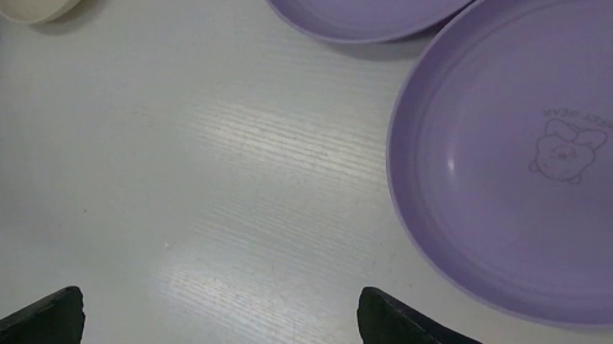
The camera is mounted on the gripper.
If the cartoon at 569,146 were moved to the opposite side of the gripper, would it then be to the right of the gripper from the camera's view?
no
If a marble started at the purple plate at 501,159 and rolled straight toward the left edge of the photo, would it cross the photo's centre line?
yes
